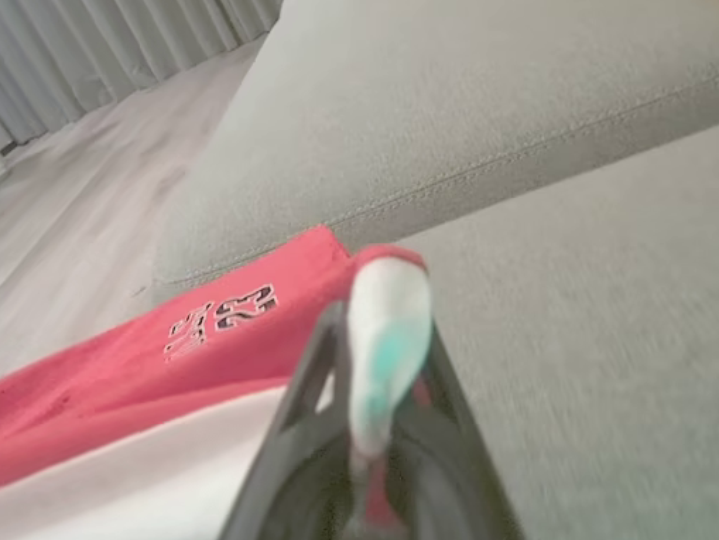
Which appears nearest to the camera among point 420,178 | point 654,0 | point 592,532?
point 592,532

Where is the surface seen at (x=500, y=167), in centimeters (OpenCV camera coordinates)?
(10.2, -7.3, 50.0)

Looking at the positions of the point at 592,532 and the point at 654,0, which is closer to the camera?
the point at 592,532

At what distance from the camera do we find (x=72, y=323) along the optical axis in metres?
1.471

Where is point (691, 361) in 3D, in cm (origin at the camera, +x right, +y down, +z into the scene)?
(10.1, 2.8, 21.1)

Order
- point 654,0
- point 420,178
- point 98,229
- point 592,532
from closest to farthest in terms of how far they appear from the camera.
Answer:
point 592,532
point 420,178
point 654,0
point 98,229

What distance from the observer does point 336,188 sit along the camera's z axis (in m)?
0.541

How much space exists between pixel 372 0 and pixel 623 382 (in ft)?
2.861

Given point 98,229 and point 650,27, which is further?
point 98,229

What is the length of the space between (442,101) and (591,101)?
11.8cm

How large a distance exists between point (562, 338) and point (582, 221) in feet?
0.275

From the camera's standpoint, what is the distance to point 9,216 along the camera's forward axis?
250.1 cm

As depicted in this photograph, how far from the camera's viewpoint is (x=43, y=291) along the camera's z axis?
5.585ft

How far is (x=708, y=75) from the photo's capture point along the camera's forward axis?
47.6 cm

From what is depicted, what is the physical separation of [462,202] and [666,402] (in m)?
0.319

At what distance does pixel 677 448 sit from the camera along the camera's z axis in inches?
7.39

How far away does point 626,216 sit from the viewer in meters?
0.294

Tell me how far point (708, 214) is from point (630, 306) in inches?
2.44

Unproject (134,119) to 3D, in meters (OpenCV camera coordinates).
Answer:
(-0.979, -0.656, 3.044)

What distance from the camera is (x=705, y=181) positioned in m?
0.294

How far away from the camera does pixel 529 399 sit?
22.4cm

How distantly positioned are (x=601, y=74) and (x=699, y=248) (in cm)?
28.6
